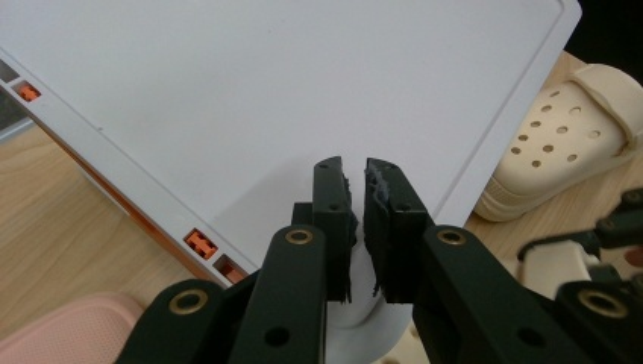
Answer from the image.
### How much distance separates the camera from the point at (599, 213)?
335 millimetres from the camera.

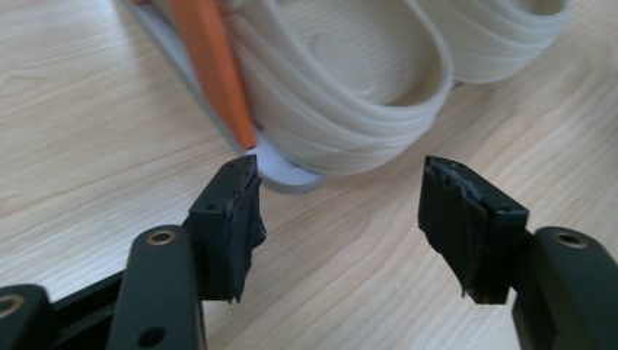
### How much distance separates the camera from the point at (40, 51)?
162 millimetres from the camera.

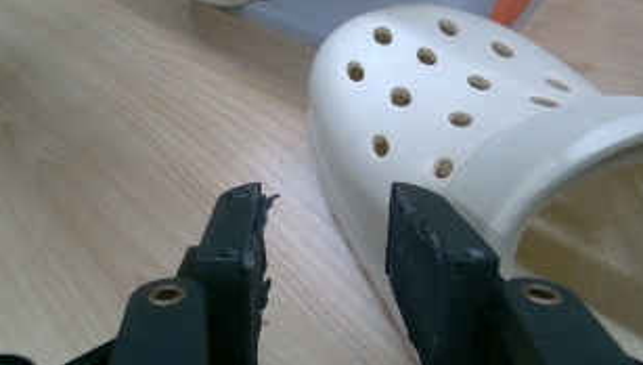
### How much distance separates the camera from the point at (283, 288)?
205 millimetres from the camera.

